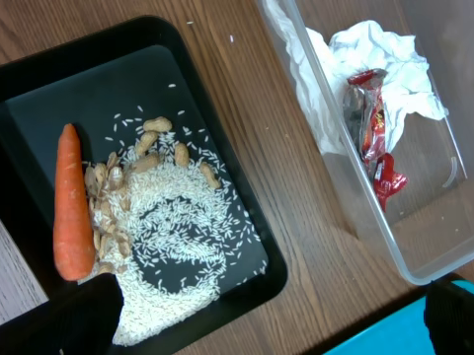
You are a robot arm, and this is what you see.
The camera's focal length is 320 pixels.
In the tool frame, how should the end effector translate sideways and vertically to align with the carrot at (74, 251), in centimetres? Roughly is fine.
The sideways and vertical offset from the gripper's axis to the carrot at (74, 251) is 17 centimetres left and 10 centimetres down.
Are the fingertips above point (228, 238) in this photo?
No.
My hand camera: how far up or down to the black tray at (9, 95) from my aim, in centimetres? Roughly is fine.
In the gripper's frame, the black tray at (9, 95) sits relative to its pointing line, up or down, at 2 centimetres up.
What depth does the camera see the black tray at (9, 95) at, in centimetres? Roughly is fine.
From the lens, the black tray at (9, 95) is about 27 centimetres away.
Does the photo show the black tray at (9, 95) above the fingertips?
Yes.
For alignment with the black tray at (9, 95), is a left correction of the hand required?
Yes.
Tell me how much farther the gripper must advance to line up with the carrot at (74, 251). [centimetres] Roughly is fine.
The gripper's remaining advance to be level with the carrot at (74, 251) is 14 centimetres.
